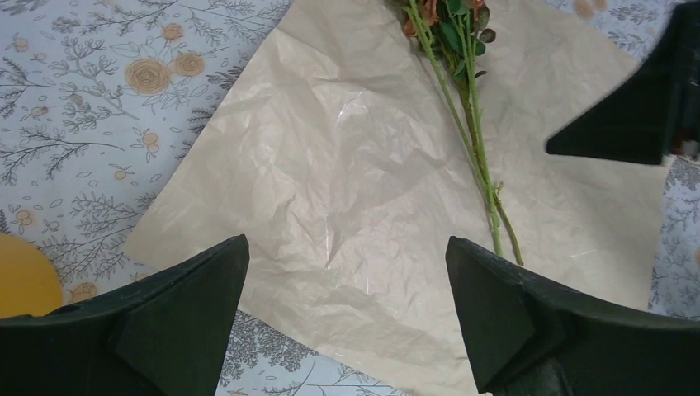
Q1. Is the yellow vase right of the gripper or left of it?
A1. left

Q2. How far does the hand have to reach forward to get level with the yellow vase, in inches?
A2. 1.3in

